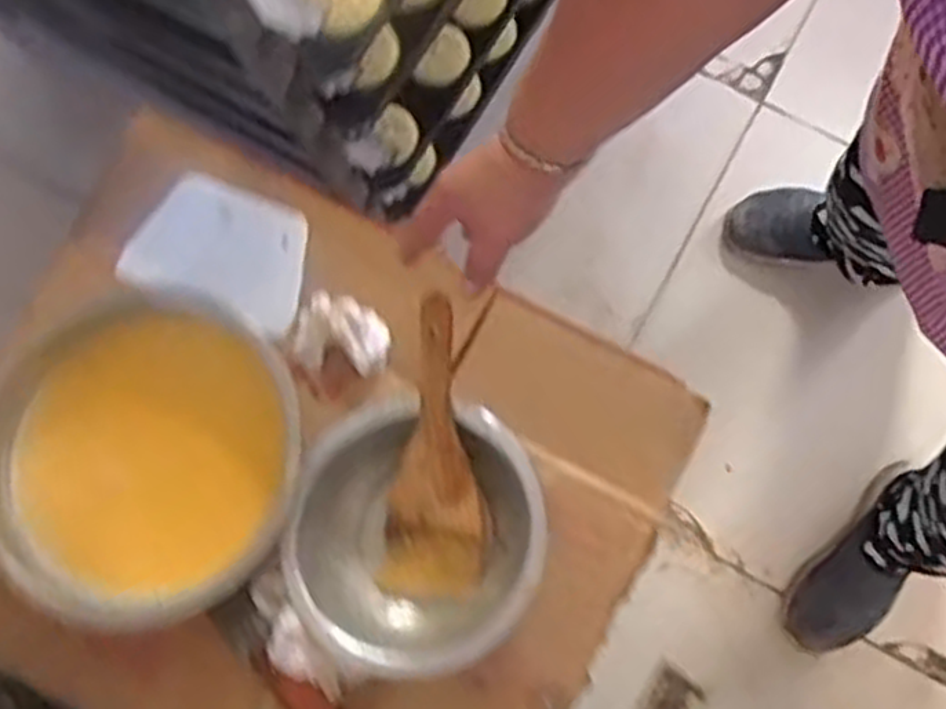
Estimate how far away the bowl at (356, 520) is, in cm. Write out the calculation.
Edge pixels: (413, 399), (413, 680)
Actual span across the view ≈ 20.5 cm
Span in the image = 680 - 399 = 281 px
Focal length ≈ 980 px
Depth = focal length * actual span / span in the image = 980 * 20.5 / 281 = 71.5 cm
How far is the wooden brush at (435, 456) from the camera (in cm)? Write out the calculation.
Edge pixels: (443, 292), (399, 597)
Actual span across the view ≈ 22.6 cm
Span in the image = sqrt((443 - 399)^2 + (597 - 292)^2) = 308 px
Depth = focal length * actual span / span in the image = 980 * 22.6 / 308 = 71.9 cm
